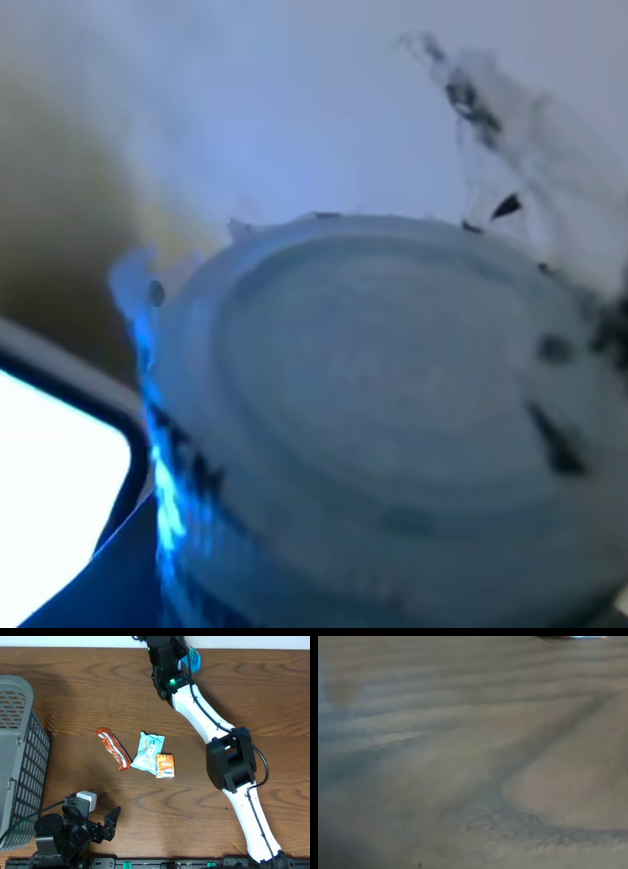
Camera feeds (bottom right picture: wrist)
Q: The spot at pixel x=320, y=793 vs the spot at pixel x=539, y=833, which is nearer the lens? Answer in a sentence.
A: Between the spot at pixel x=320, y=793 and the spot at pixel x=539, y=833, the one that comes first in depth is the spot at pixel x=320, y=793.
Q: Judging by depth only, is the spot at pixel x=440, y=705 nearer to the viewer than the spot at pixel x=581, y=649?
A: yes
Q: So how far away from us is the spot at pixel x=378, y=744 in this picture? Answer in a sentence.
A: The spot at pixel x=378, y=744 has a depth from the camera of 0.211 meters.
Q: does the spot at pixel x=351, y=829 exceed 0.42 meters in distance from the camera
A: no
